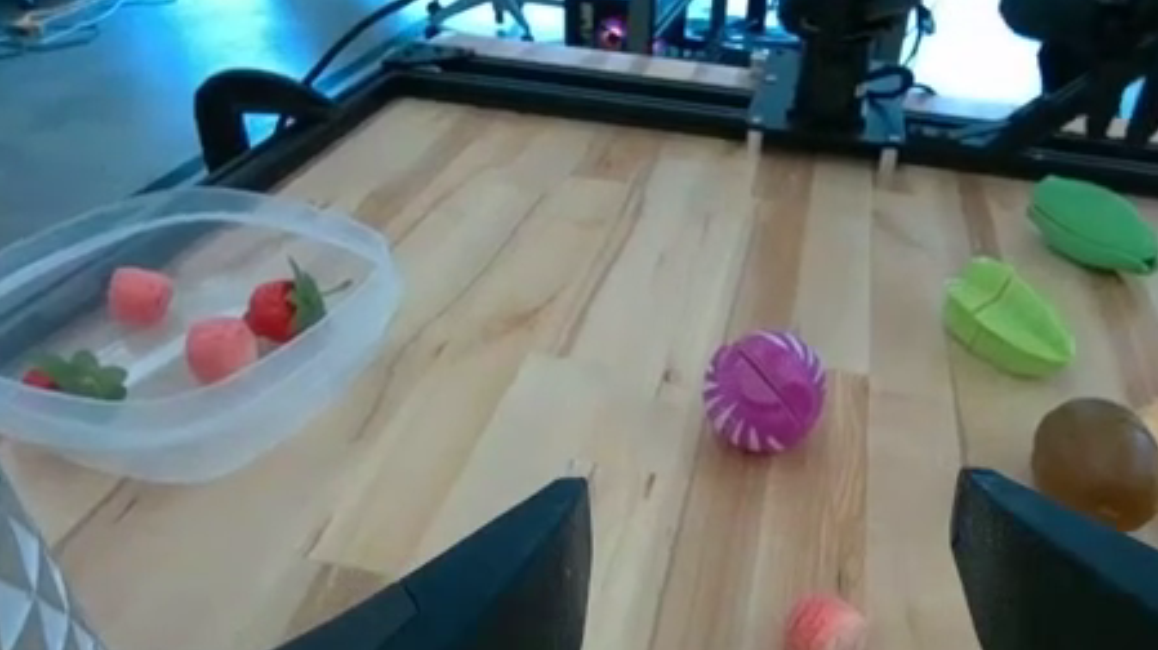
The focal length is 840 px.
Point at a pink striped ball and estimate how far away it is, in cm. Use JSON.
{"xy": [767, 380], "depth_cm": 36.4}
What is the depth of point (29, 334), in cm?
38.4
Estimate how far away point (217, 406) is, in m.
0.32
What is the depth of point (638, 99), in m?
0.71
